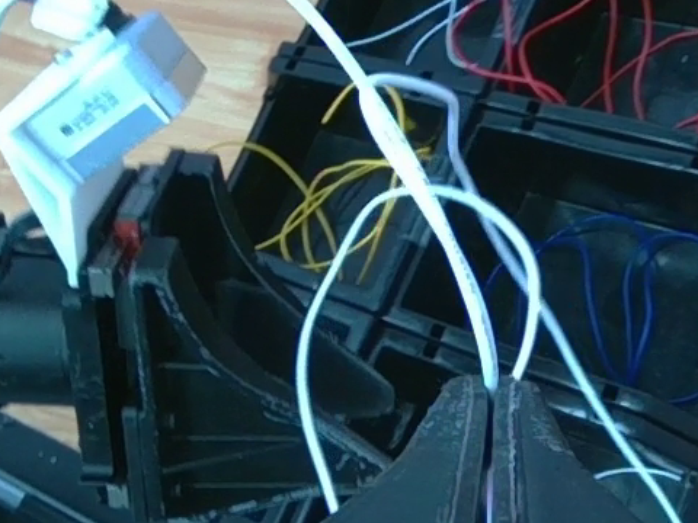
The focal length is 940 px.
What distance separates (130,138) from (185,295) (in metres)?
0.048

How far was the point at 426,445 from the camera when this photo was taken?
11.1 cm

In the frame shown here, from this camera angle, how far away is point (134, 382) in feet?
1.009

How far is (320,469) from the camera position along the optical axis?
0.328m

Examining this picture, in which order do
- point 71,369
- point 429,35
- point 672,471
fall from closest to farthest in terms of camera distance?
point 71,369 < point 672,471 < point 429,35

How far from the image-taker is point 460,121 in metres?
0.468

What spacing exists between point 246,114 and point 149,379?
1.268 ft

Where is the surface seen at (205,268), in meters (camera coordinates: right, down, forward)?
(-0.050, 0.003, 0.349)

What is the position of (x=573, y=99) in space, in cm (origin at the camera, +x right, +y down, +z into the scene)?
(13.2, -9.5, 53.8)

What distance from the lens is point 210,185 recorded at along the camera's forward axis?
337 mm

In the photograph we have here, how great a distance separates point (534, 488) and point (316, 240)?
0.494m

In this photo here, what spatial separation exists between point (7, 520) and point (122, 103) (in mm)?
430

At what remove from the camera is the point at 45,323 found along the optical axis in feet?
1.013

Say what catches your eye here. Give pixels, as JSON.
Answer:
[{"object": "white cable", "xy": [303, 352]}]

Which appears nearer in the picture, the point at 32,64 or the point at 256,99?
the point at 256,99

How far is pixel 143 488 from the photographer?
1.045 feet

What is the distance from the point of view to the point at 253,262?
1.163 feet

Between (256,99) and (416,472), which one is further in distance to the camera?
(256,99)
